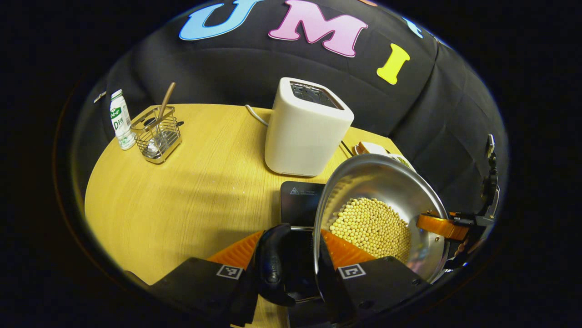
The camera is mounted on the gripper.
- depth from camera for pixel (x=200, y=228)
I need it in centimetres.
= 17
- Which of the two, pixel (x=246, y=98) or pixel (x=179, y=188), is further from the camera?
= pixel (x=246, y=98)
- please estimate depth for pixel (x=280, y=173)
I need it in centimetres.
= 28
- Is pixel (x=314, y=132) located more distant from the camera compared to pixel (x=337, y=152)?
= no
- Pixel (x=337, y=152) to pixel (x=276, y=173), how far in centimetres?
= 19
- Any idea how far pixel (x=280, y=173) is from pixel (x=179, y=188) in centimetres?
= 20
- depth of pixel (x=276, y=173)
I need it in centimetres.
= 29
